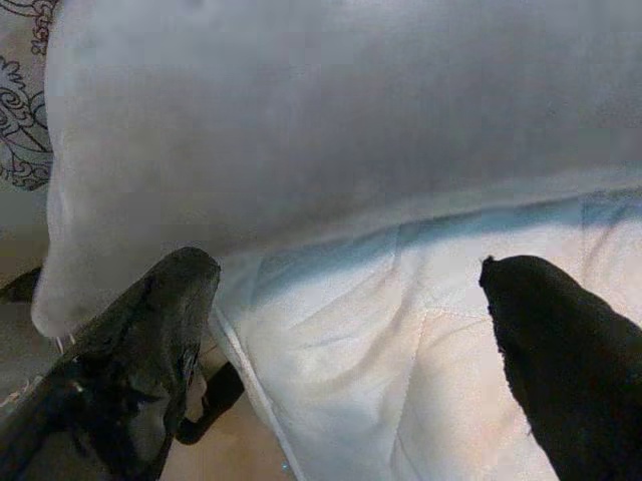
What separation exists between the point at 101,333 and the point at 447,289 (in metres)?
0.21

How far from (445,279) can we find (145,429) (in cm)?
20.9

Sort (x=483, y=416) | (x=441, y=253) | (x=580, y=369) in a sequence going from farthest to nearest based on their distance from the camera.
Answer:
(x=441, y=253)
(x=483, y=416)
(x=580, y=369)

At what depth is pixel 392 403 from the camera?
0.748 feet

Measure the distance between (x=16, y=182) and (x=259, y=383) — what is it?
0.26 meters

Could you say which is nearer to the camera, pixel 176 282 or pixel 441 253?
pixel 176 282

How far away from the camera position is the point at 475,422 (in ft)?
0.69

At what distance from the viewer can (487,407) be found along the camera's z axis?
0.698 feet

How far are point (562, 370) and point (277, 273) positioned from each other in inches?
8.41

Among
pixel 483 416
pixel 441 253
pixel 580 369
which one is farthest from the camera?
pixel 441 253

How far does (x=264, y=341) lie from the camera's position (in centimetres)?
27.1

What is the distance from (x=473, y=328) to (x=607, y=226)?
110 millimetres

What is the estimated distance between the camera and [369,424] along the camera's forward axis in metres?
0.23

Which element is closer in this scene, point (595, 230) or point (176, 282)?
point (176, 282)

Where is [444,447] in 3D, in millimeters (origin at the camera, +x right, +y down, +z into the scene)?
(65, 108, 212)

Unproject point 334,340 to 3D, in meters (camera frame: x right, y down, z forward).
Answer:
(0.009, 0.062, 0.250)

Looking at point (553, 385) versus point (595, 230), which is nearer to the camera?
point (553, 385)

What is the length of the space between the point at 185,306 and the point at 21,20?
0.27 m

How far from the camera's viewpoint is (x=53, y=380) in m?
0.06

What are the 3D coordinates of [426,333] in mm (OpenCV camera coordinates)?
(62, 54, 235)

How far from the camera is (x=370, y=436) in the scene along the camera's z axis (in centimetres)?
22.8

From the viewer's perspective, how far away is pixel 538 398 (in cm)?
8.1

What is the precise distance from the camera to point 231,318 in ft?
0.94
